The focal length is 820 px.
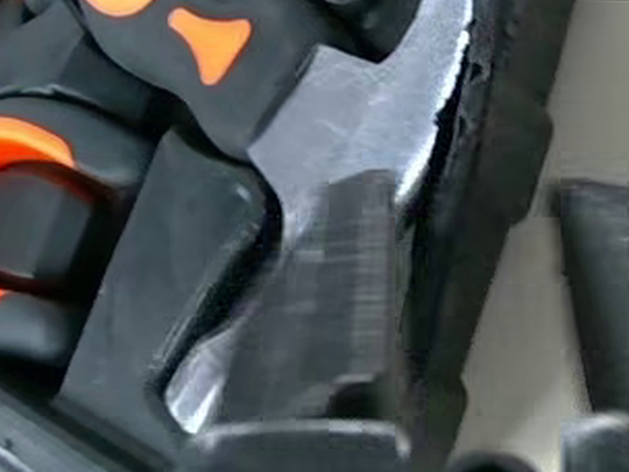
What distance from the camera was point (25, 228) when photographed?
180 mm

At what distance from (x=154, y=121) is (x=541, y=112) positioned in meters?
0.09

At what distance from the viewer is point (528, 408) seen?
0.12m

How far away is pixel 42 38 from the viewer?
7.69 inches

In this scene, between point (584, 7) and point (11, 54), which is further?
point (11, 54)

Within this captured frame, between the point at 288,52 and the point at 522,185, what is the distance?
48mm

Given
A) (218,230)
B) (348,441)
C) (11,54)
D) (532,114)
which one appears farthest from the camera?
(11,54)

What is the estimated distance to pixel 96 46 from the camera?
18.4 centimetres

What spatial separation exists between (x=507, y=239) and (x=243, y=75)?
0.179 feet

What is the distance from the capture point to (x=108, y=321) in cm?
15.2

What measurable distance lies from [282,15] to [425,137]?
0.05 m

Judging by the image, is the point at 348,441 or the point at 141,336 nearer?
the point at 348,441

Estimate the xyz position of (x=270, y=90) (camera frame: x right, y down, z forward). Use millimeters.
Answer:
(-7, -25, 141)

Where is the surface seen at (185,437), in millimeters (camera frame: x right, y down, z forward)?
(-19, 31, 132)

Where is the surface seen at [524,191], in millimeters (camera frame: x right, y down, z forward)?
(31, -7, 120)

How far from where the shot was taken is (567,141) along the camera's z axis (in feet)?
0.41

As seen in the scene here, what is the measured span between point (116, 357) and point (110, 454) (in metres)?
0.02

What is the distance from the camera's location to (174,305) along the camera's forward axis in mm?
143

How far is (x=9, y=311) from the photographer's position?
0.553ft

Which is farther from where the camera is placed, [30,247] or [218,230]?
[30,247]

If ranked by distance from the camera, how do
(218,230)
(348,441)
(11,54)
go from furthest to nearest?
(11,54), (218,230), (348,441)

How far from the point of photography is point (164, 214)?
15.0cm
